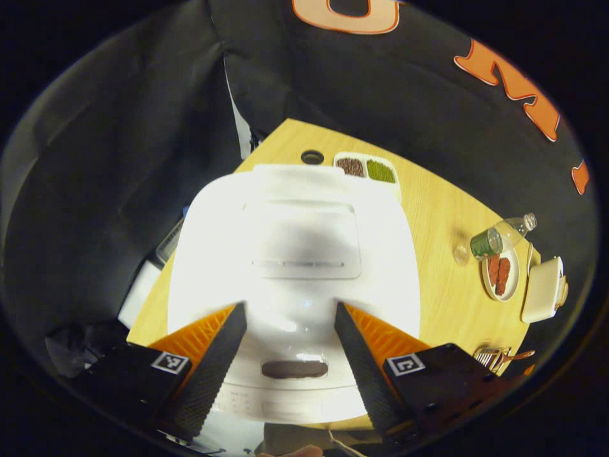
The range from the camera to the spot at (156, 181) is 57.9 centimeters.
The spot at (303, 232) is at a depth of 19.0 centimeters.
Measured from the camera, the closer of the spot at (241, 132) and the spot at (438, 275) is the spot at (438, 275).
